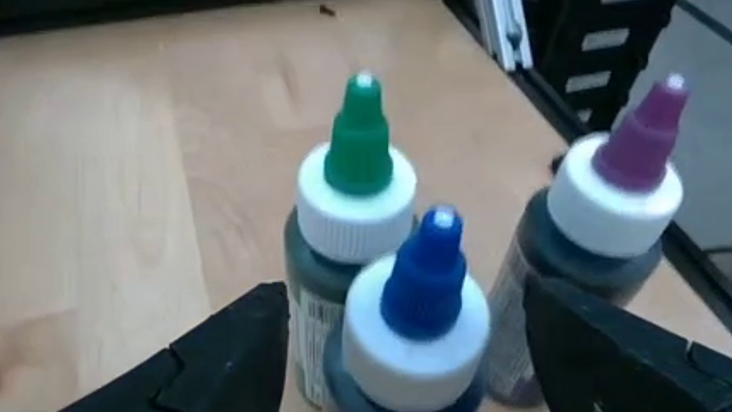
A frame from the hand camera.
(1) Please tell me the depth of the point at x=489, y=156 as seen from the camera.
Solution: I'd say 27.1 cm.
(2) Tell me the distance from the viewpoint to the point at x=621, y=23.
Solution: 46.8 cm.
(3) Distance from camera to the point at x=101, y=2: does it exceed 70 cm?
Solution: no
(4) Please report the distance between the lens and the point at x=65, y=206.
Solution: Approximately 23.5 cm.
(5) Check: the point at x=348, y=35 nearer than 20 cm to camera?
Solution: no
